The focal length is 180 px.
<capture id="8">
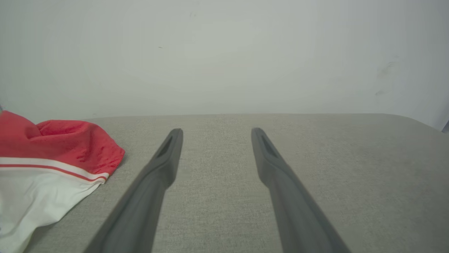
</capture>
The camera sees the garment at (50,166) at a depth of 9 inches.
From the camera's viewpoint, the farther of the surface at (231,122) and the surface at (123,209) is the surface at (231,122).
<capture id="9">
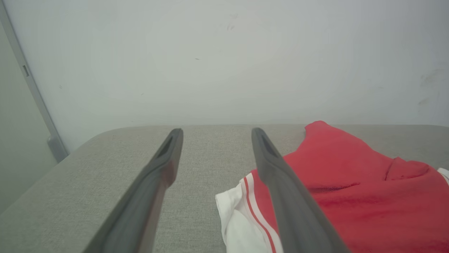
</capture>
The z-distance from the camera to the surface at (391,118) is 26 inches.
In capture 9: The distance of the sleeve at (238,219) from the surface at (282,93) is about 20 inches.
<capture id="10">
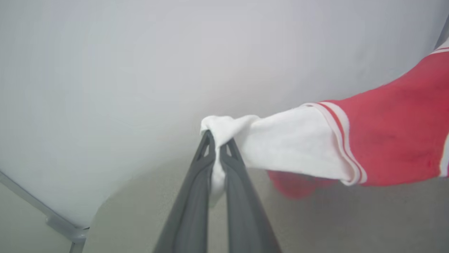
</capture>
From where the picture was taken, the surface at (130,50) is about 20 inches away.
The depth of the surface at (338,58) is 27 inches.
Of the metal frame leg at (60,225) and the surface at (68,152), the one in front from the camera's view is the surface at (68,152).
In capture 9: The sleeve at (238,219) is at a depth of 9 inches.
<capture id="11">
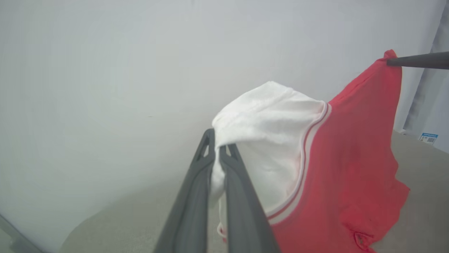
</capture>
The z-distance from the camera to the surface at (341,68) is 27 inches.
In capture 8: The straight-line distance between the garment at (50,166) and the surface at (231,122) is 13 inches.
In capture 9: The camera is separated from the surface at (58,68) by 23 inches.
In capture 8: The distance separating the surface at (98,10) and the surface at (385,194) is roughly 31 inches.
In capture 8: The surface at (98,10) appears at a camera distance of 19 inches.
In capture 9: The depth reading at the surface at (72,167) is 14 inches.
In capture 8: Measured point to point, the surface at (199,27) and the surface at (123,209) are 23 inches apart.
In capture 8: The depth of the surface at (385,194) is 10 inches.
